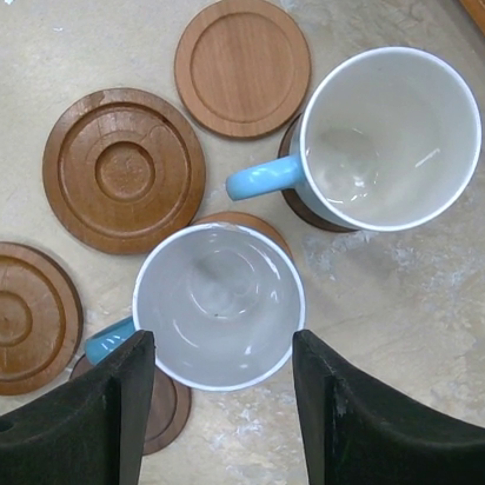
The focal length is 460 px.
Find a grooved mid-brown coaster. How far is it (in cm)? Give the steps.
Pixel: (123, 153)
Edges: (55, 214), (189, 125)
Apparent span = sqrt((189 - 55)**2 + (214 - 125)**2) = 161 px
Physical span ~ 10.8 cm
Depth = focal length * physical span / apparent span = 460 * 10.8 / 161 = 30.9 cm
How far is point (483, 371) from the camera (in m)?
0.34
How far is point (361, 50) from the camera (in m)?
0.31
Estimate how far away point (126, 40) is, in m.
0.31
